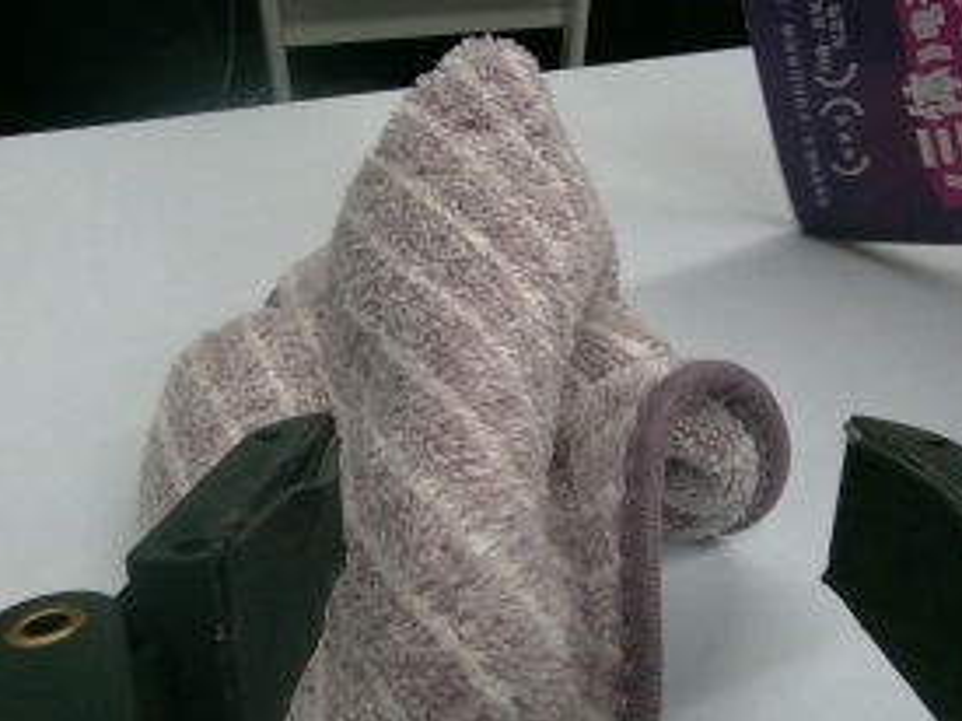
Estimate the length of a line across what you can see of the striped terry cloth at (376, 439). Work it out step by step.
Physical size ≈ 14.1 cm
Edges: (152, 439), (788, 439)
Apparent size = 788 − 152 = 636 px
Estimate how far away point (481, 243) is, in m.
0.156
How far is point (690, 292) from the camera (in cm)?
28.5
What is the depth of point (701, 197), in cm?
34.3
